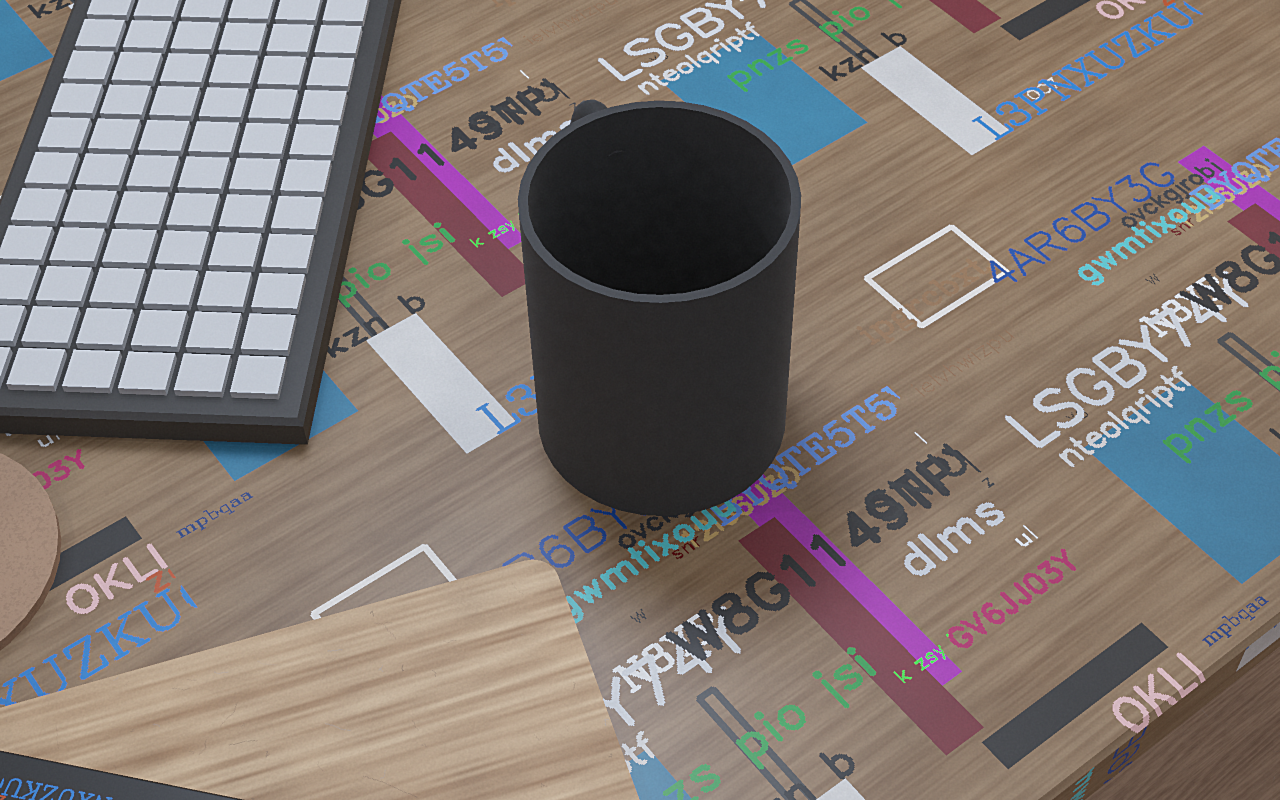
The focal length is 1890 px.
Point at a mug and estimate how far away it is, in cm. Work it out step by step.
Position in the image: (669, 361)
Opposite edges: (654, 515), (661, 101)
Apparent size = √((661 - 654)² + (515 - 101)²) = 414 px
True size ≈ 13.3 cm
Distance = focal length · true size / apparent size = 1890 · 13.3 / 414 = 60.7 cm
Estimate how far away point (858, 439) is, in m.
0.637
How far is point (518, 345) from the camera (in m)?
0.665
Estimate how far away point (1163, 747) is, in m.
1.573
